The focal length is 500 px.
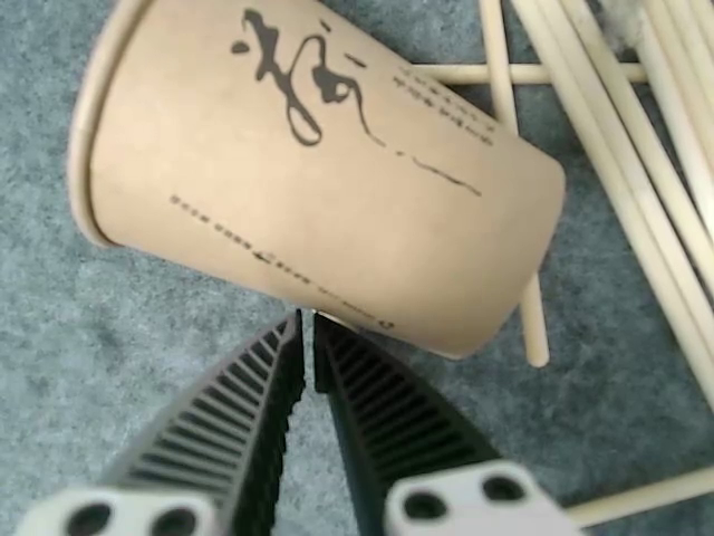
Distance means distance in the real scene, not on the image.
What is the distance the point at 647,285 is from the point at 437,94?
0.084 m

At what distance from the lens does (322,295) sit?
0.343 ft

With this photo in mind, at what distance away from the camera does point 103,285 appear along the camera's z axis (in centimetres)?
15.0

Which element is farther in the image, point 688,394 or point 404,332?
point 688,394

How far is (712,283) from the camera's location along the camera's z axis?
0.441 ft

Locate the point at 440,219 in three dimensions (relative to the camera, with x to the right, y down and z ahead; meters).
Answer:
(0.016, -0.010, 0.096)

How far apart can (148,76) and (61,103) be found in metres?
0.081

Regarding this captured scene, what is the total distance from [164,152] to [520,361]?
10.6 centimetres

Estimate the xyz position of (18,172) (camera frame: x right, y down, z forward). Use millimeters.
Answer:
(-101, -29, 151)

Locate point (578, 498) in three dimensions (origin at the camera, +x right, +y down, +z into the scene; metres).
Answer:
(0.063, 0.064, 0.142)

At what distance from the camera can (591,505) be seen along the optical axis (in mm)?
138

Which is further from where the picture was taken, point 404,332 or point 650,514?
point 650,514

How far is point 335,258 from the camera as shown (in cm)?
9.8

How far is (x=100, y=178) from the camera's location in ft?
0.306

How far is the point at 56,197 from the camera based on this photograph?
0.150m

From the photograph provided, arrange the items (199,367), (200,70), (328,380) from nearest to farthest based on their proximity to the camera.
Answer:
(200,70) < (328,380) < (199,367)

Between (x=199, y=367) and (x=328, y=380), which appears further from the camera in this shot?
(x=199, y=367)

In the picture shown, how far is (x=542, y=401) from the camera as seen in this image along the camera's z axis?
142 mm

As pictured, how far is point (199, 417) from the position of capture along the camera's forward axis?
3.61 inches

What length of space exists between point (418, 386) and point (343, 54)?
2.57 inches

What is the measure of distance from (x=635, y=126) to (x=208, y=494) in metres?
0.131

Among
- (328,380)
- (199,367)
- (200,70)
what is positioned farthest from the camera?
(199,367)
